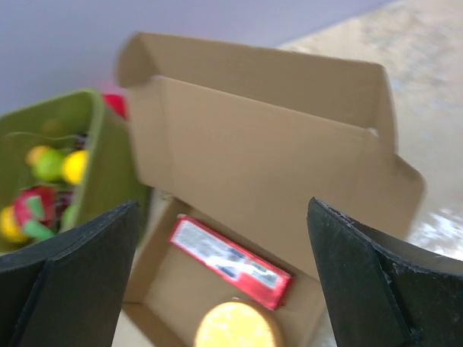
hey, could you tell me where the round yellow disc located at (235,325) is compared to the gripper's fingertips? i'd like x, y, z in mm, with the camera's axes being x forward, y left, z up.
(221, -14, -175)
